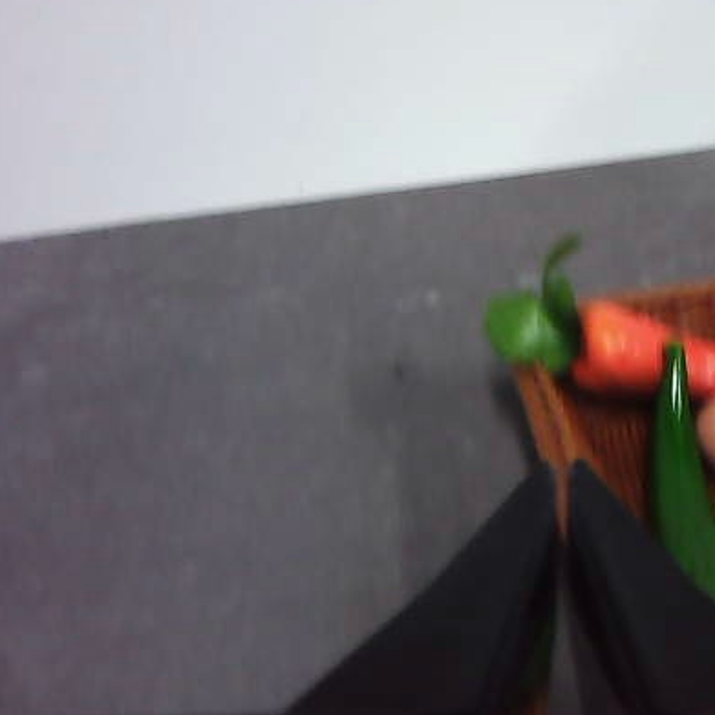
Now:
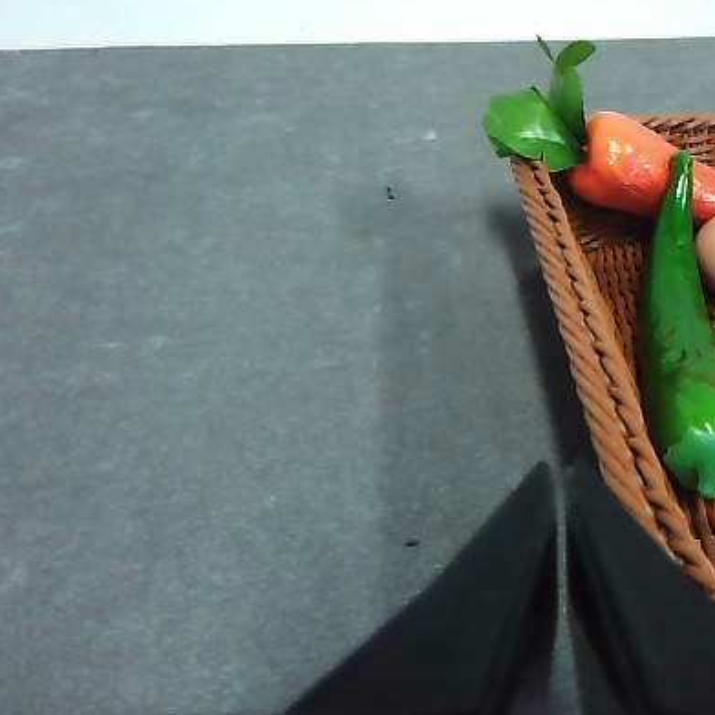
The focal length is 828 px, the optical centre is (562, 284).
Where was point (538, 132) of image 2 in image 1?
[535, 332]
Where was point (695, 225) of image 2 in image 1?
[693, 410]
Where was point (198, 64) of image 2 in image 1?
[206, 236]
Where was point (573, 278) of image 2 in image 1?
hidden
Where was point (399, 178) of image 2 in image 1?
[407, 352]
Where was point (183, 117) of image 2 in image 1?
[196, 301]
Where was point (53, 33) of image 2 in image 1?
[66, 218]
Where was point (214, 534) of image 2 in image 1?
out of view
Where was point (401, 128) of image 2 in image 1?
[404, 292]
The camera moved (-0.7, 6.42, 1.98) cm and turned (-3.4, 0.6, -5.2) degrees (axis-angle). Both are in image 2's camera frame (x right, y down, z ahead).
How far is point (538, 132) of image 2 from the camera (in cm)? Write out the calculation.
In image 1: (535, 332)
Lens distortion: small
Without the rotation = (535, 332) rotated by (3.4, -0.6, 5.2) degrees = (524, 280)
Disparity in y = 280 - 132 = 148 px
Pixels from centre = 280 - 284 = -4 px
Depth = (focal length × move down - pixels from centre × move ahead) / disparity = (828 × 6.42 - (-4) × 1.98) / 148 = (5315.76 - (-7.92)) / 148 = 5323.68 / 148 = 36.0 cm
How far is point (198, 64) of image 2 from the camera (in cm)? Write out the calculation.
In image 1: (206, 236)
Lens distortion: small
Without the rotation = (206, 236) rotated by (3.4, -0.6, 5.2) degrees = (202, 153)
Disparity in y = 153 - 64 = 89 px
Pixels from centre = 153 - 284 = -131 px
Depth = (focal length × move down - pixels from centre × move ahead) / disparity = (828 × 6.42 - (-131) × 1.98) / 89 = (5315.76 - (-259.38)) / 89 = 5575.14 / 89 = 62.6 cm
